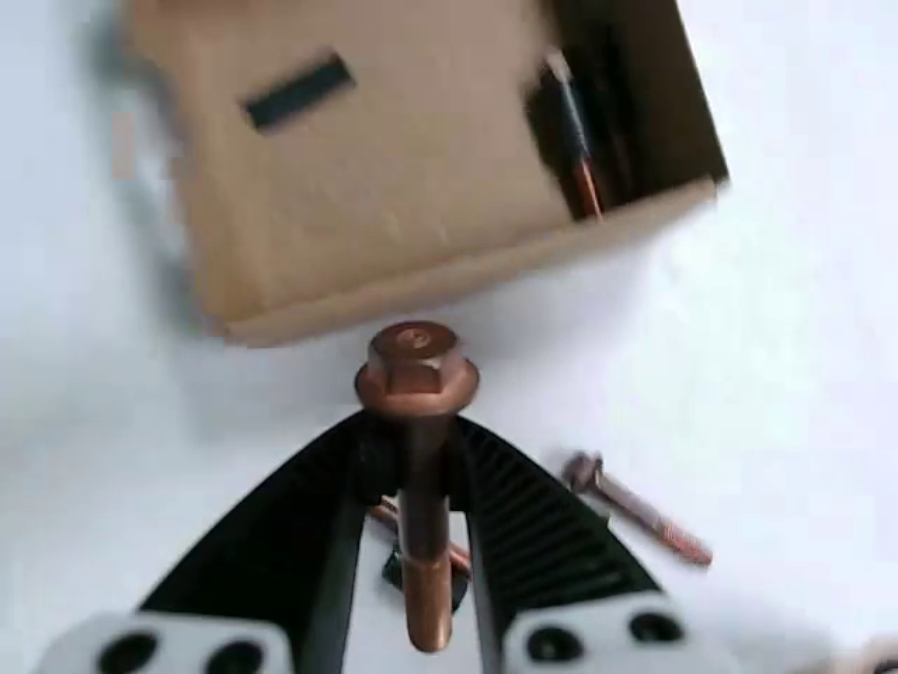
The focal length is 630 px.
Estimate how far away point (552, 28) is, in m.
0.328
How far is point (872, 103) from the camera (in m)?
0.332
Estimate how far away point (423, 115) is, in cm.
32.0
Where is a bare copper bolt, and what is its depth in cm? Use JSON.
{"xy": [584, 473], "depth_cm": 29.3}
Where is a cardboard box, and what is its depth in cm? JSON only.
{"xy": [407, 195], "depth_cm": 31.4}
